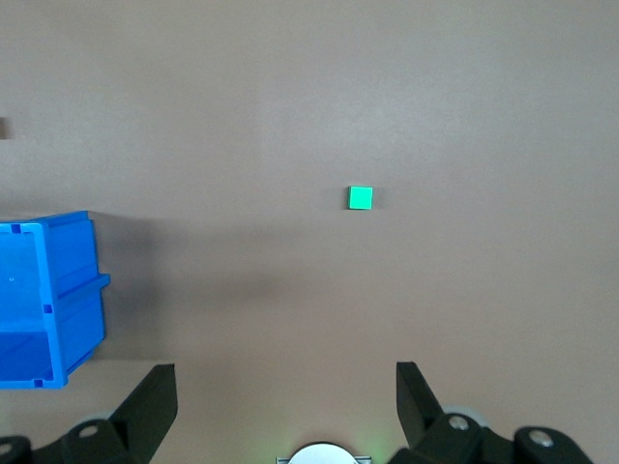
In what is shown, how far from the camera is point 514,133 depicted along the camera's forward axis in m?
0.62

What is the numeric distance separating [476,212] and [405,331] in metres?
0.25

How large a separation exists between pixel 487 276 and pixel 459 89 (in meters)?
0.33

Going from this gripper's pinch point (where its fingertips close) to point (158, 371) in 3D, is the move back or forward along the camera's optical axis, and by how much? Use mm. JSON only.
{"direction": "back", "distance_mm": 25}

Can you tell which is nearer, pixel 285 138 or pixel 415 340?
pixel 285 138

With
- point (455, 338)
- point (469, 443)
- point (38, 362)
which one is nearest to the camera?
point (469, 443)

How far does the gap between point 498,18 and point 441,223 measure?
33.9 cm

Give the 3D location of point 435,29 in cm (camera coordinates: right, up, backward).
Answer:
(19.8, 32.7, -59.5)

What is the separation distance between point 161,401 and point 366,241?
21.49 inches

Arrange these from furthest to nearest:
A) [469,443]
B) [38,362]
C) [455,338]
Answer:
[455,338]
[38,362]
[469,443]

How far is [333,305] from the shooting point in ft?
2.23

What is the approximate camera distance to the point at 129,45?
60.9 cm

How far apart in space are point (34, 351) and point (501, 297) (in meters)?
0.81

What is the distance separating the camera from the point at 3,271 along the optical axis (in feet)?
2.18

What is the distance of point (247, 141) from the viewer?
632 millimetres

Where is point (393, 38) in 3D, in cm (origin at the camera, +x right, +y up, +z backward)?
(13.1, 31.5, -59.9)

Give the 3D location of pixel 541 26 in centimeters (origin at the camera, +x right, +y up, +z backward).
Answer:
(36.5, 33.0, -59.1)

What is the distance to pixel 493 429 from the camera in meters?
0.71

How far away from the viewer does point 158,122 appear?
62.9 centimetres

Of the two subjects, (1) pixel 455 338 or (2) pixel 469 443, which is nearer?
(2) pixel 469 443

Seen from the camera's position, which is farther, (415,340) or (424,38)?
(415,340)

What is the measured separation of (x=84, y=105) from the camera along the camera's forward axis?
0.63m

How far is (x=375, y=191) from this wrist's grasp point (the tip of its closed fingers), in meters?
0.51

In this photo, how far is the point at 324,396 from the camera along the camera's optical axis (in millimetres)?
710

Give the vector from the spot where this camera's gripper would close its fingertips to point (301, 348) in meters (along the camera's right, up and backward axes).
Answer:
(-0.009, -0.154, -0.530)

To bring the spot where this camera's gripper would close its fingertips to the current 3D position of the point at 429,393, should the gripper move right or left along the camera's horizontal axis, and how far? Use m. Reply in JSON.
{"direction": "right", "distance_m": 0.049}

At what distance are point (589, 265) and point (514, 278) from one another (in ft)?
0.44
